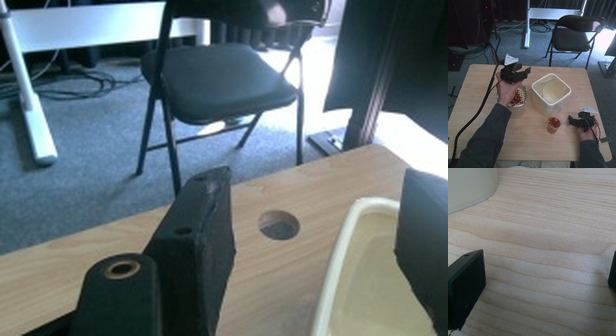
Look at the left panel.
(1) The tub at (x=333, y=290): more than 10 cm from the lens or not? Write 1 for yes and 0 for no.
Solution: 1
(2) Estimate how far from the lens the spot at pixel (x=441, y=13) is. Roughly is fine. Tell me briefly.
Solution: Approximately 129 cm.
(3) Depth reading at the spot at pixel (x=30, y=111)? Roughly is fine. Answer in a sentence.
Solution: It's roughly 168 cm from the lens.
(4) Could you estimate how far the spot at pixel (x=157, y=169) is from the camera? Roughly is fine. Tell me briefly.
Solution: Roughly 150 cm from the viewpoint.
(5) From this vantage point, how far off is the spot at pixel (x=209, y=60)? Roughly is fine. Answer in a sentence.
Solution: The spot at pixel (x=209, y=60) sits about 120 cm away.
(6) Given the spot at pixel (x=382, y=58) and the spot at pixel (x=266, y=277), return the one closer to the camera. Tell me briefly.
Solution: Looks like the spot at pixel (x=266, y=277).
